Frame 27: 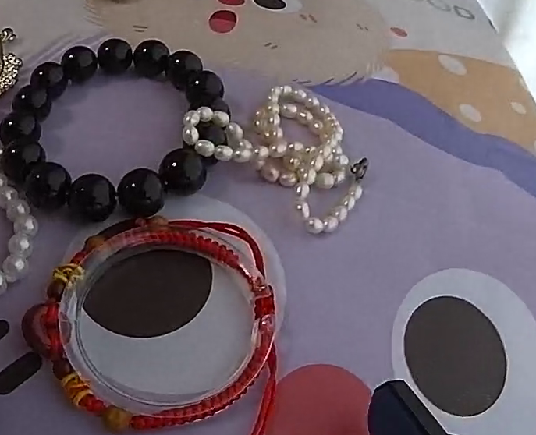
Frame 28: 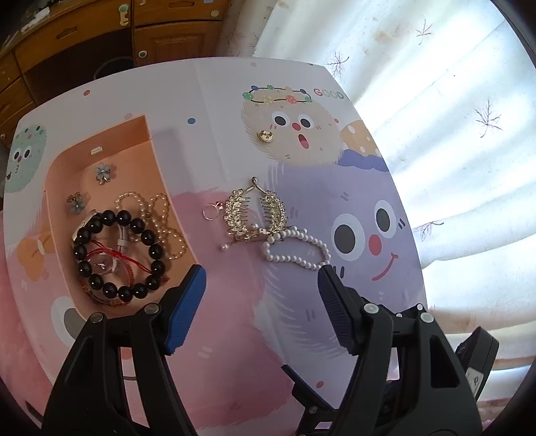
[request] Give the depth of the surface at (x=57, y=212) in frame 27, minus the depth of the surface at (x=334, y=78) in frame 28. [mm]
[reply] -250 mm
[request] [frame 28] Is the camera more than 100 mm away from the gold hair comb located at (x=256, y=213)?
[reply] Yes
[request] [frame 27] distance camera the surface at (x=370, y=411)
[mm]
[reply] 114 mm
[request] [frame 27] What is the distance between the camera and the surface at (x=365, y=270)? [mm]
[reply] 156 mm
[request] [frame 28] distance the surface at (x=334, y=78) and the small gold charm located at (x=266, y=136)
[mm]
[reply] 298 mm
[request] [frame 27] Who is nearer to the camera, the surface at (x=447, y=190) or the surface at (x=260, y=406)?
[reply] The surface at (x=260, y=406)
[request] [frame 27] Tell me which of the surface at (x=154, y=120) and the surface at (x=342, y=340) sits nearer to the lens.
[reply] The surface at (x=342, y=340)
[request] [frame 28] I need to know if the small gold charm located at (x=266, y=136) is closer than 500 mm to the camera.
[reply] Yes
